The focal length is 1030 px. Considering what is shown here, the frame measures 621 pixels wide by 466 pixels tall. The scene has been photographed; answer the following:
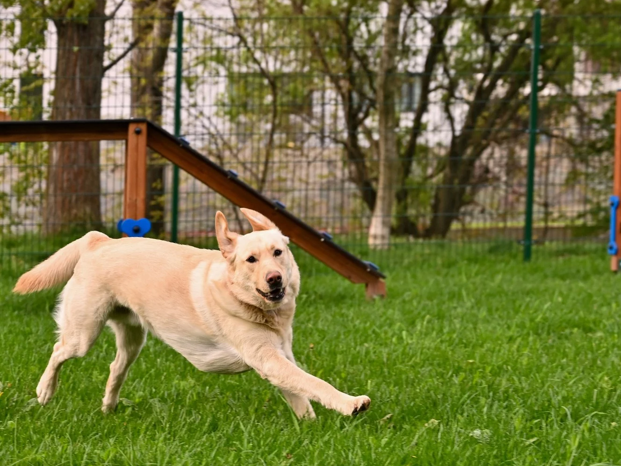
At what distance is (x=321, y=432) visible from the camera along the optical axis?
4.17 metres

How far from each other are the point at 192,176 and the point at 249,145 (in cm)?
339

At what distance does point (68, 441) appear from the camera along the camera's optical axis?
4.00 meters

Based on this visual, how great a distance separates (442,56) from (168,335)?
8.80 meters

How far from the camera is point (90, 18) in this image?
10.8 m

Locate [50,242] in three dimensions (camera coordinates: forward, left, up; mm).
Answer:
(10670, 2707, -100)

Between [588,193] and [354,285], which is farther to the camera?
[588,193]

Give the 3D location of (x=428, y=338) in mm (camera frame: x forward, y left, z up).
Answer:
(6316, -728, -653)

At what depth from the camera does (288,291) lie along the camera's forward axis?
457 centimetres

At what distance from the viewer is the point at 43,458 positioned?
3719 mm

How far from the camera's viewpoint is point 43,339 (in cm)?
639

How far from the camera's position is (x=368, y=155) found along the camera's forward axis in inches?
492

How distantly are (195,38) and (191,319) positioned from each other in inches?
274

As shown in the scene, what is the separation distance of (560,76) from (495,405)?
8.83 meters

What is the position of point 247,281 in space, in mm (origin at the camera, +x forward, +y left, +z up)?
(4477, 277, -214)

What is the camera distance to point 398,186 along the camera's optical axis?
1233cm

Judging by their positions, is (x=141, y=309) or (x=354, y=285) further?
(x=354, y=285)

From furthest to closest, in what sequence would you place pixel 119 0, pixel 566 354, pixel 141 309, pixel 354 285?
pixel 119 0 > pixel 354 285 > pixel 566 354 > pixel 141 309

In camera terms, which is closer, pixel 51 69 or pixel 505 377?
pixel 505 377

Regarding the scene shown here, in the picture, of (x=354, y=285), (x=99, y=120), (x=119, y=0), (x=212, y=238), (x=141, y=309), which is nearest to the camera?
(x=141, y=309)

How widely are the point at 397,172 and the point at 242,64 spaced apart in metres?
2.49

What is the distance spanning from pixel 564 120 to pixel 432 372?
7613 millimetres

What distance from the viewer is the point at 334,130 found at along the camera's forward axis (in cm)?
1159
